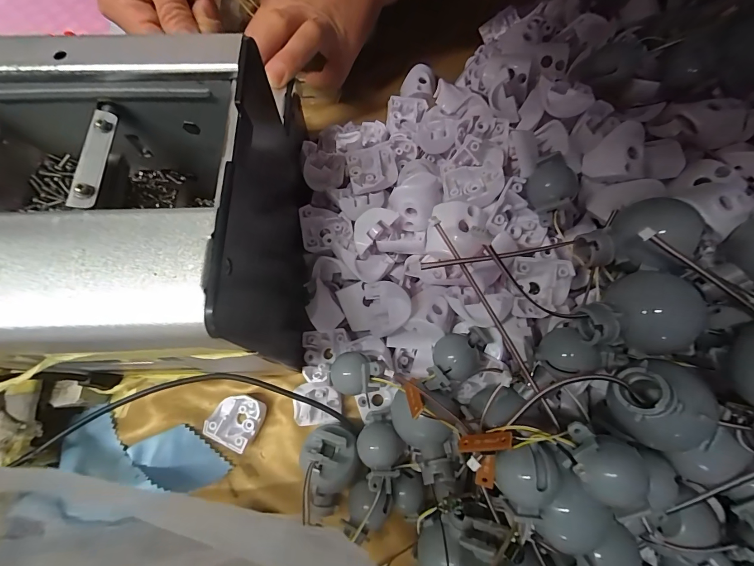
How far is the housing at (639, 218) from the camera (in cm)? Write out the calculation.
Edge pixels: (574, 240), (697, 248)
Real span: about 6.2 cm
Apparent span = sqrt((697 - 574)^2 + (248 - 240)^2) = 123 px
Focal length: about 350 px
Depth = focal length * real span / apparent span = 350 * 6.2 / 123 = 17.6 cm
